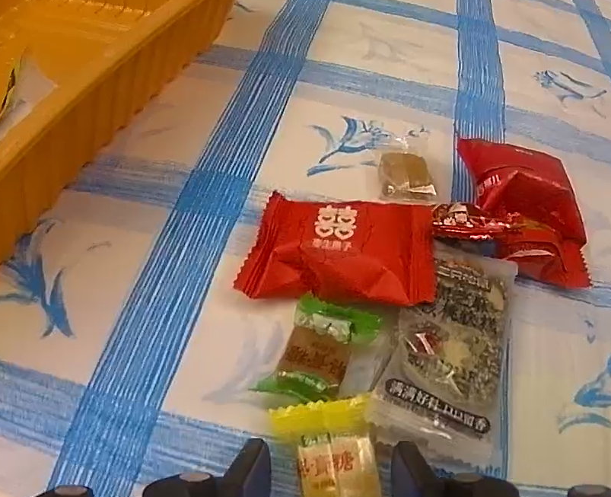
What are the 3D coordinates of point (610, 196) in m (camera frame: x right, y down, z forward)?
(0.162, -0.031, 0.272)

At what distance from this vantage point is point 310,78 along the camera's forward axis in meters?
0.304

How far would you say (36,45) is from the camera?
308mm

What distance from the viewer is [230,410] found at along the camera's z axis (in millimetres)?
177

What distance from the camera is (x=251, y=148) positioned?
0.262 metres

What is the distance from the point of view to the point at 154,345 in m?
0.190

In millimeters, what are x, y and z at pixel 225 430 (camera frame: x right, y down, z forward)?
(-26, 57, 172)

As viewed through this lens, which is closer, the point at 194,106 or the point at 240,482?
the point at 240,482

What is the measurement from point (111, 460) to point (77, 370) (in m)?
0.036

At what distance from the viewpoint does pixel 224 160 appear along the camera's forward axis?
0.254 metres

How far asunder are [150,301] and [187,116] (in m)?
0.111

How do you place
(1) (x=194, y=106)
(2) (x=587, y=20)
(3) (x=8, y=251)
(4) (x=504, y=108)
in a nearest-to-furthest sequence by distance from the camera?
(3) (x=8, y=251) → (1) (x=194, y=106) → (4) (x=504, y=108) → (2) (x=587, y=20)

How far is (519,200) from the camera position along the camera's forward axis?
23.0 cm

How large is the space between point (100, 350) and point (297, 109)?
0.520 feet

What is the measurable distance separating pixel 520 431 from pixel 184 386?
0.381 feet

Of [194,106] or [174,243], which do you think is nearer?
[174,243]

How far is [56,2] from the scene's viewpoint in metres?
0.341
